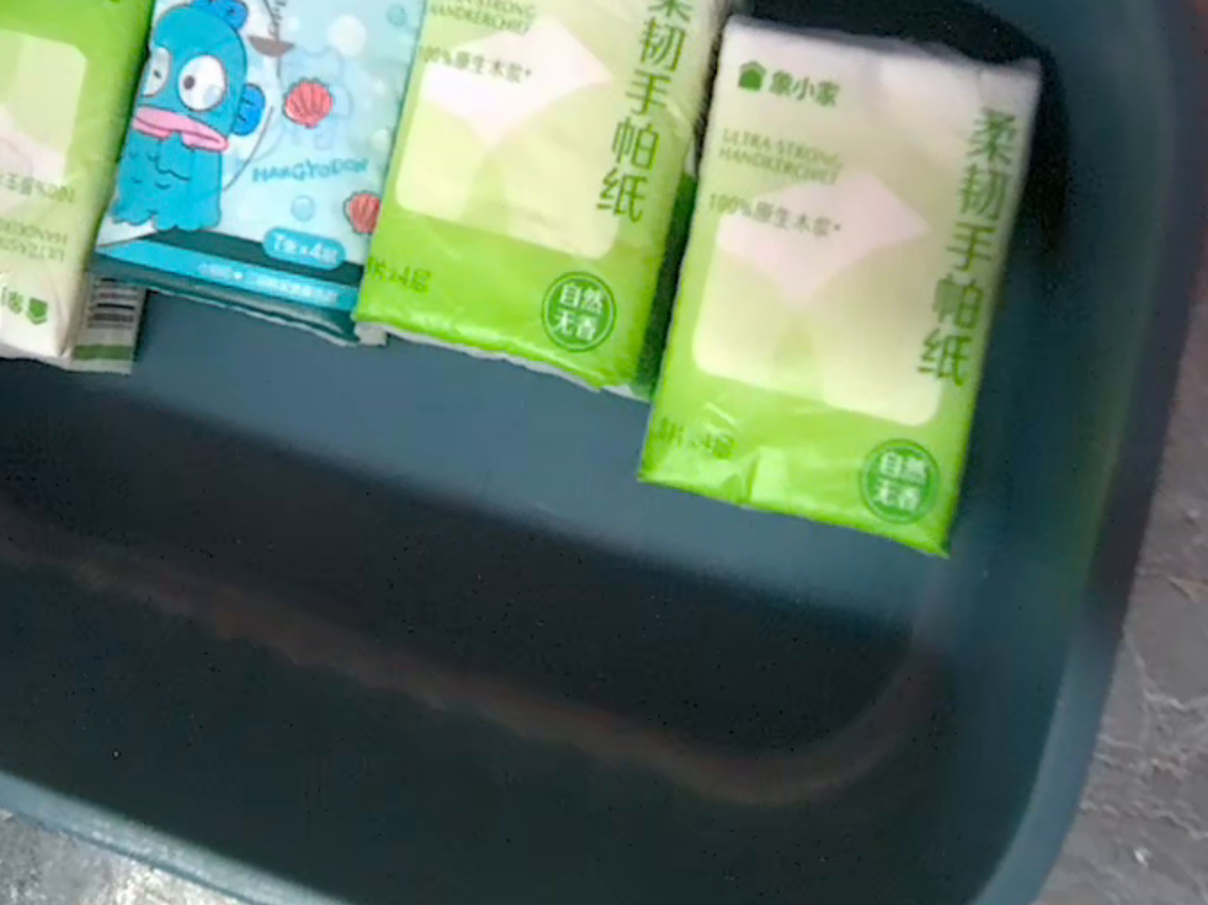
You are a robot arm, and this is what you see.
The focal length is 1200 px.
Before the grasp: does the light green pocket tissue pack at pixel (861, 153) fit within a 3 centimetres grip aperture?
No.
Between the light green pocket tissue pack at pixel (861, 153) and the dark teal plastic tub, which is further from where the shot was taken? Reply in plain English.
The dark teal plastic tub is further.
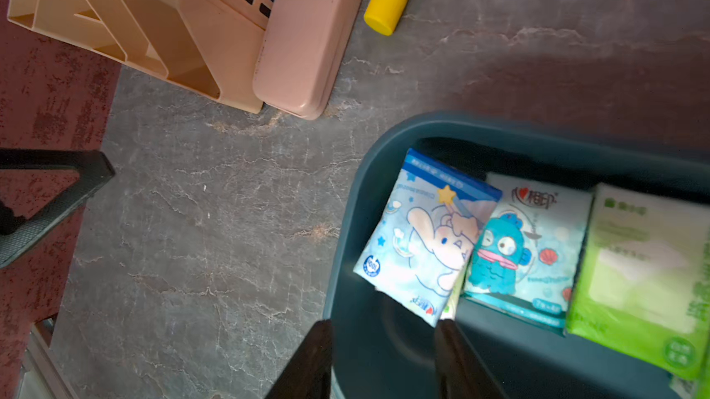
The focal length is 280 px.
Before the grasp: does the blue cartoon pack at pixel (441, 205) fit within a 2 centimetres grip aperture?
No.
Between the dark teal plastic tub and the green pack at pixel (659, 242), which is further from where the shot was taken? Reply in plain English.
The dark teal plastic tub is further.
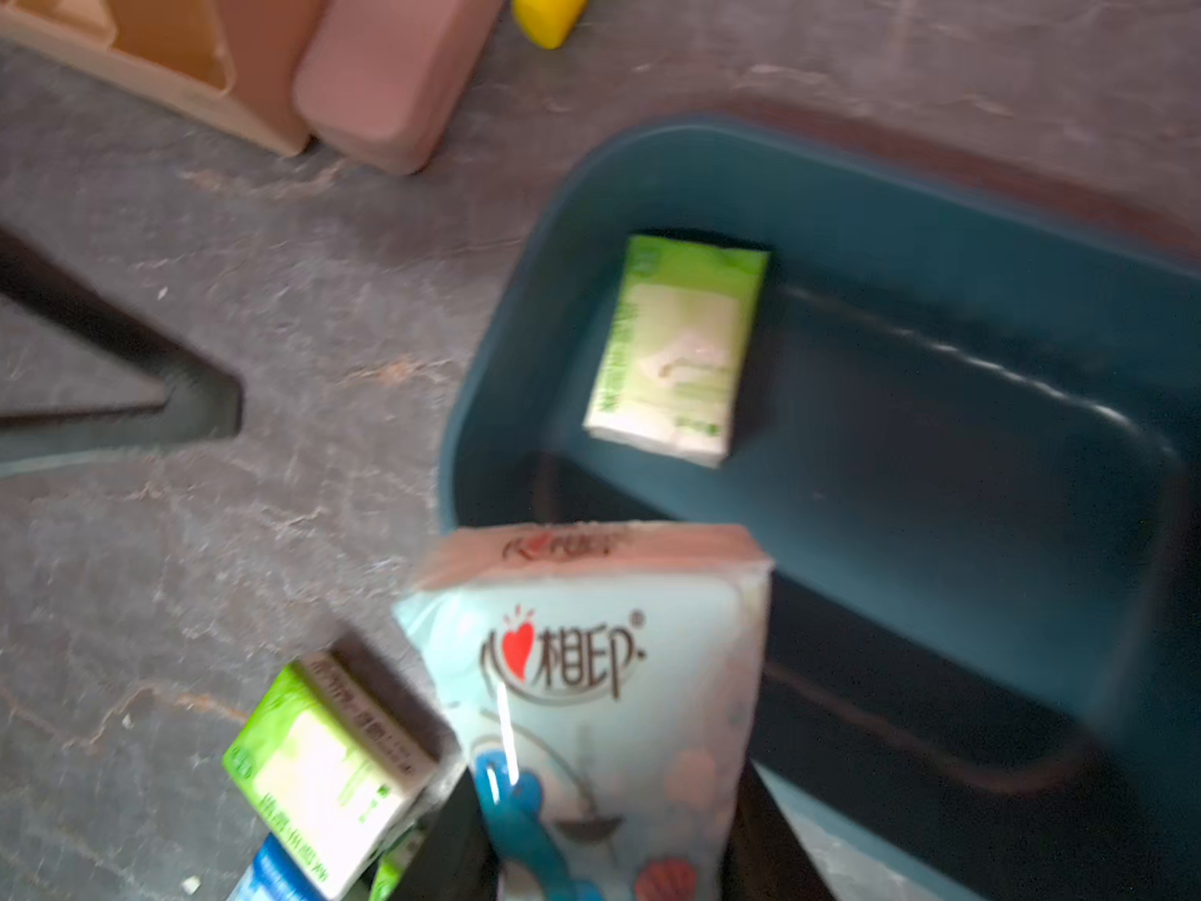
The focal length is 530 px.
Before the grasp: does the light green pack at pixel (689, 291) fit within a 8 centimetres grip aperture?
Yes.
